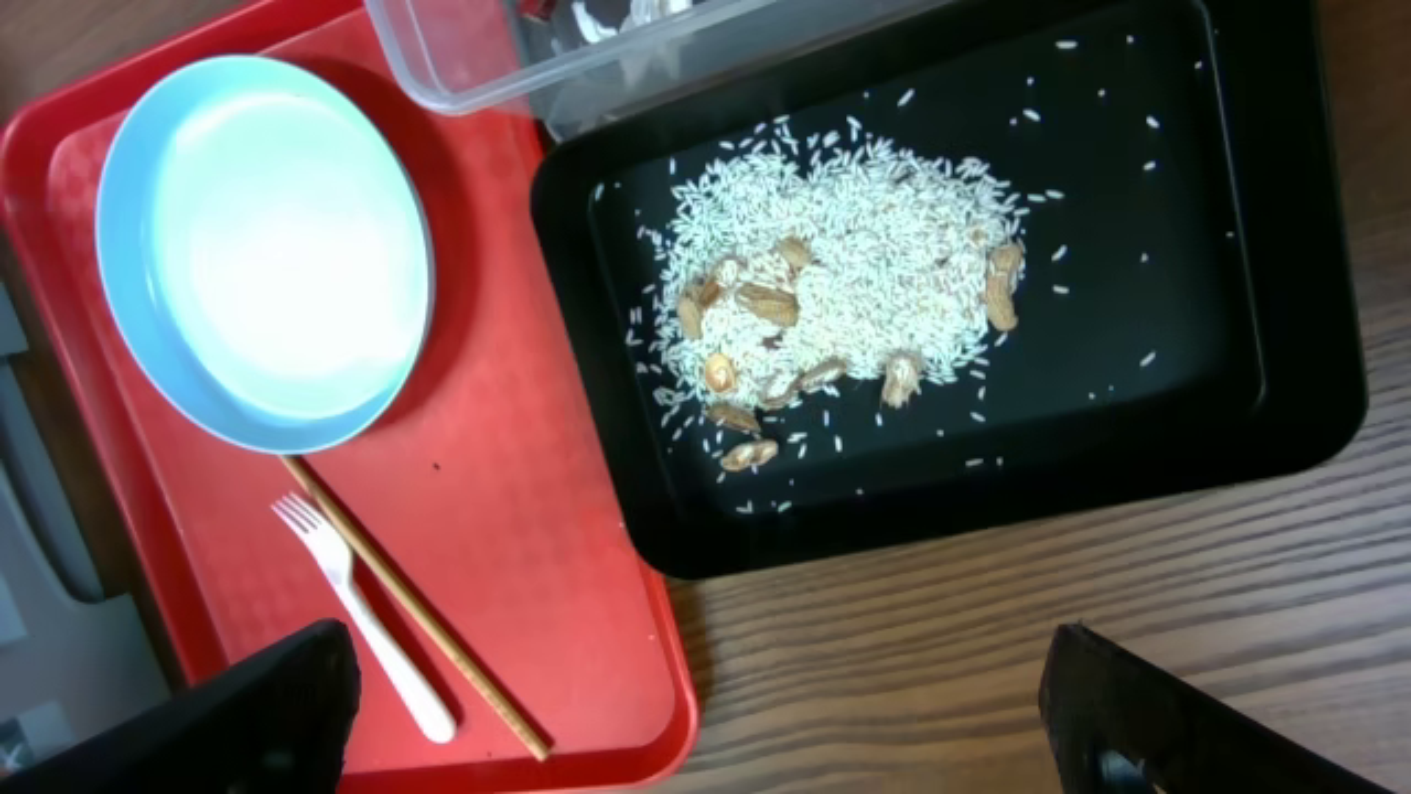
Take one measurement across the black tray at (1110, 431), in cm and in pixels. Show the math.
Real size ≈ 27.4 cm
Edges: (572, 337), (1336, 199)
Size in pixels = √((1336 - 572)² + (337 - 199)²) = 776 px
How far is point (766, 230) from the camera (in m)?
0.302
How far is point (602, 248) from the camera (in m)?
0.320
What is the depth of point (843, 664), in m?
0.339
